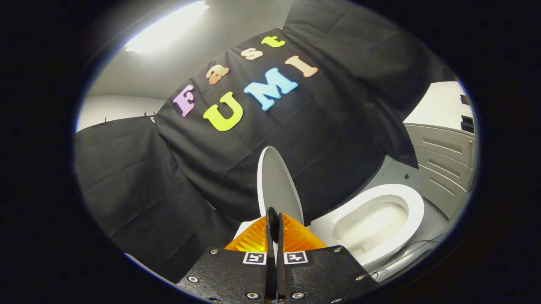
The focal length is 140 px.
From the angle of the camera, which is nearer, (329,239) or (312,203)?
(329,239)

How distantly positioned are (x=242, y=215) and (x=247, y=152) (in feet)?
2.037

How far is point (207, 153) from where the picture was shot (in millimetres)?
999

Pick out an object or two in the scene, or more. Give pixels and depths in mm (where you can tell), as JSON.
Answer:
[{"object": "toilet bowl", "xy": [374, 223], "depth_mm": 318}, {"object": "toilet lid", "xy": [277, 185]}, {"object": "grey cabinet", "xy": [444, 160]}, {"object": "black cloth", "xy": [338, 126], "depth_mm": 979}]

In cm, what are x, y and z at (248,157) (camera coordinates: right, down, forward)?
(-20.2, -0.2, 100.7)

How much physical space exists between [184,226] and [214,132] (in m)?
0.849

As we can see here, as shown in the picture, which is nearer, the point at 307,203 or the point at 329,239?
the point at 329,239

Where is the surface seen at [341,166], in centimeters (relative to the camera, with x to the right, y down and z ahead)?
(52.8, 8.8, 102.9)

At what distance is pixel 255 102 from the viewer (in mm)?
961

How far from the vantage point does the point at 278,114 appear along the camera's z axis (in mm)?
969

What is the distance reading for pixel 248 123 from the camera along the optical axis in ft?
3.216

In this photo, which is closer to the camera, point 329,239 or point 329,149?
point 329,239

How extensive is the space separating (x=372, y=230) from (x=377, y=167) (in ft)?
3.207

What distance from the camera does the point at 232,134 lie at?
0.988 metres

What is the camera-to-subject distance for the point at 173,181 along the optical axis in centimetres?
88.8

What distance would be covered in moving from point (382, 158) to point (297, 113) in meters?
0.931

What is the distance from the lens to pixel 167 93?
116.8 cm

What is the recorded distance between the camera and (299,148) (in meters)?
1.002
